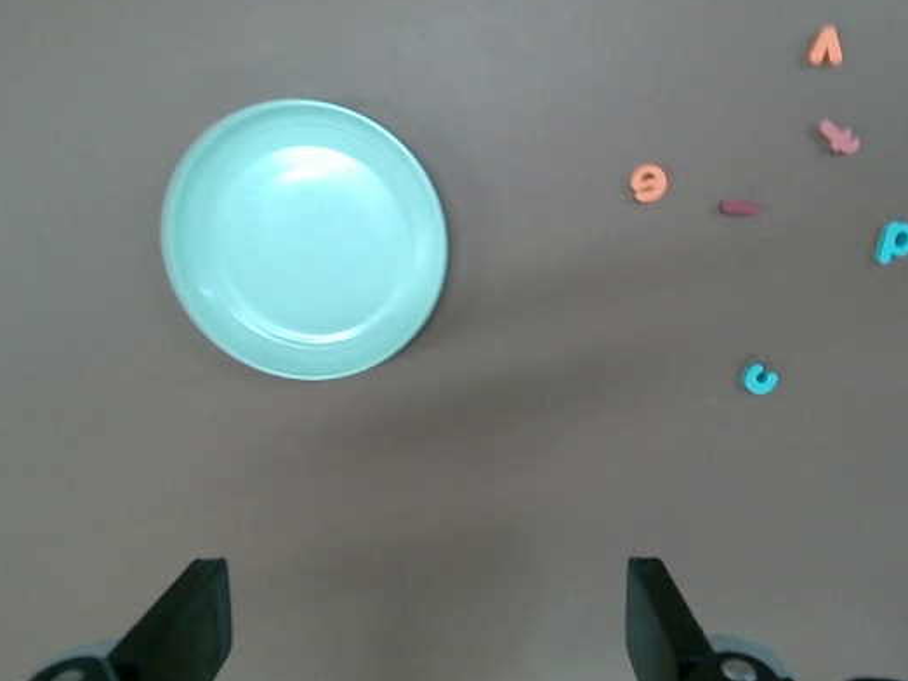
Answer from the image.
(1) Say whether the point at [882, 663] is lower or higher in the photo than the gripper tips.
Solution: In the photo, the point at [882, 663] appears lower than the gripper tips.
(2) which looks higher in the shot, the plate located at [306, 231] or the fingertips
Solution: The plate located at [306, 231] is higher in the shot.
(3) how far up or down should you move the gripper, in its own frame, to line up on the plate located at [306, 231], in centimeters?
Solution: In gripper coordinates, the vertical correction needed to align with the plate located at [306, 231] is 9.6 centimeters up.
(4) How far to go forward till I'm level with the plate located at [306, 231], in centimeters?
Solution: About 33.6 centimeters.
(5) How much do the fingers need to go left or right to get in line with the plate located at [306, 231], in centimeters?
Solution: 11.1 centimeters left to line up with the plate located at [306, 231].
